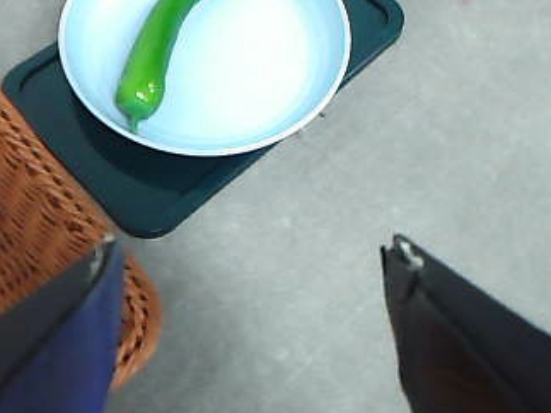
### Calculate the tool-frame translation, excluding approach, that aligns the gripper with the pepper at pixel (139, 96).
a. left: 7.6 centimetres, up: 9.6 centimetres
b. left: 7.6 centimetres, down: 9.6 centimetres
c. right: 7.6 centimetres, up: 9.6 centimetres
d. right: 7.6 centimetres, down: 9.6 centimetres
b

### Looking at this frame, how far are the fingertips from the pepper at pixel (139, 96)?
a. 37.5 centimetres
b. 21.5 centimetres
a

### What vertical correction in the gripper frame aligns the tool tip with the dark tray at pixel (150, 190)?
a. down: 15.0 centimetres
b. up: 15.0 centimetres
a

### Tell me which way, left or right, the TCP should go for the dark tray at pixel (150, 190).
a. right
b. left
b

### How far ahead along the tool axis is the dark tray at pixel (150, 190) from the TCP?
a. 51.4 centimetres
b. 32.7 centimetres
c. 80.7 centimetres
b

